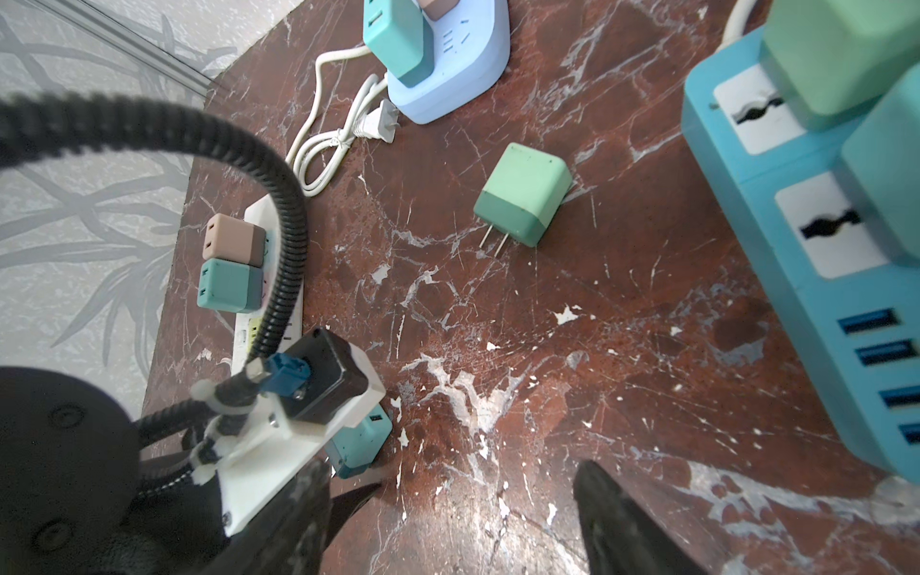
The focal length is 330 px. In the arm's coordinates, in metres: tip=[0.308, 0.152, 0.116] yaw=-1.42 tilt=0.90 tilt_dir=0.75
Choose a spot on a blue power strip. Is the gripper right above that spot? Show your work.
Blue power strip: pixel (797, 238)
Spot straight below the gripper: (555, 425)
Gap right in the image ≈ 0.102 m
Gap up in the image ≈ 0.071 m
Image right, in the arm's axes = (cos(yaw), sin(yaw)) = (cos(-1.42), sin(-1.42)) = (0.150, -0.989)
Image up, in the arm's axes = (-sin(yaw), cos(yaw)) = (0.989, 0.150)
Move = gap right × image right + gap up × image up = 0.102 × (0.150, -0.989) + 0.071 × (0.989, 0.150) = (0.086, -0.090) m
Target = tip + move = (0.308, 0.152) + (0.086, -0.090) = (0.394, 0.062) m
Distance to move = √(0.086² + (-0.090)²) = 0.124 m
Lined up (within 0.02 m)? 0.124 ≥ 0.02, so no
